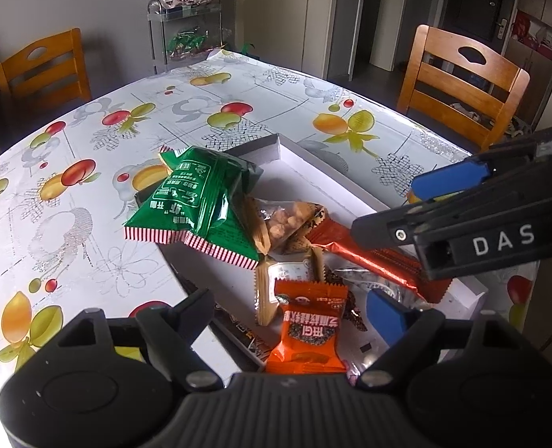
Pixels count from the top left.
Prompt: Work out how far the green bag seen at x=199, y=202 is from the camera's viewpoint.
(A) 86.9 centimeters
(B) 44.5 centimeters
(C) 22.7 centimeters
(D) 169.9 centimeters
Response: (C)

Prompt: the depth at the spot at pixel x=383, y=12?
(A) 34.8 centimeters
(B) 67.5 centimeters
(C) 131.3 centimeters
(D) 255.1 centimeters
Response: (D)

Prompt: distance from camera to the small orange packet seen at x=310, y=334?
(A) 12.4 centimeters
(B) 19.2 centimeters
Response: (B)

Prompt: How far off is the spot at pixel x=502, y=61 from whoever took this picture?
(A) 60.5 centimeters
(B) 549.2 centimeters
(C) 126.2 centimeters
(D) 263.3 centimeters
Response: (A)

